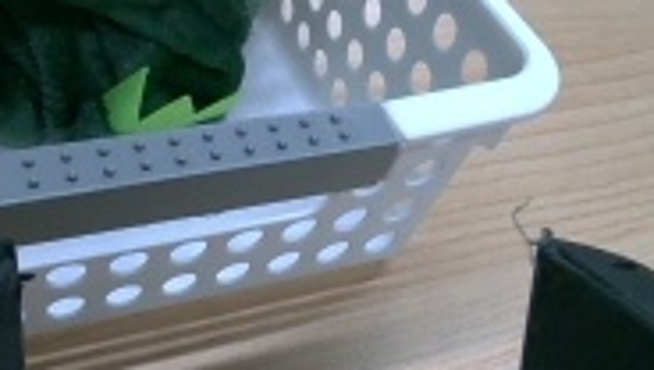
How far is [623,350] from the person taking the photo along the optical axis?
8.7 cm

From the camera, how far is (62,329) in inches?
7.30

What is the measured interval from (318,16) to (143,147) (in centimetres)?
13.0

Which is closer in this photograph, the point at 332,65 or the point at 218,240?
the point at 218,240

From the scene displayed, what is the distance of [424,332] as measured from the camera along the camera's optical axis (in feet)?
0.71

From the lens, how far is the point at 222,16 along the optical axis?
8.36 inches

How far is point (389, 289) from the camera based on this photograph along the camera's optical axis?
22.2cm

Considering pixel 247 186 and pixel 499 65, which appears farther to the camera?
pixel 499 65

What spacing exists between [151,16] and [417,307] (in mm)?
108

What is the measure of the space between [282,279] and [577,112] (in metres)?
0.14

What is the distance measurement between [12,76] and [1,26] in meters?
0.01

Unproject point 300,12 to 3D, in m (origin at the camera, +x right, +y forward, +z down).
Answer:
(-0.010, 0.259, -0.056)

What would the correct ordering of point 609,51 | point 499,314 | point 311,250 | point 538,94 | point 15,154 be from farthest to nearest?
point 609,51 → point 499,314 → point 311,250 → point 538,94 → point 15,154

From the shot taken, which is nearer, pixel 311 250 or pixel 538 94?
pixel 538 94

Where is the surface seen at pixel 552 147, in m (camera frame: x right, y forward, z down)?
(0.075, 0.281, -0.012)

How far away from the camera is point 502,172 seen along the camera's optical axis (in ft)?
0.87

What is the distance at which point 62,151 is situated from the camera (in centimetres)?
12.6

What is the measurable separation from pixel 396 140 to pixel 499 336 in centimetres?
9.4

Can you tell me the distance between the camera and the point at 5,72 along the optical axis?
7.98 inches

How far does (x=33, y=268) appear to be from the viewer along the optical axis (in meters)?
0.15

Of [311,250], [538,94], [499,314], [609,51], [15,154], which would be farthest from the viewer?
[609,51]

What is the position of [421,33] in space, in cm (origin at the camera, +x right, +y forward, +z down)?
(2.3, 20.8, -3.8)

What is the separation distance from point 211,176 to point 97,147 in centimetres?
2.0
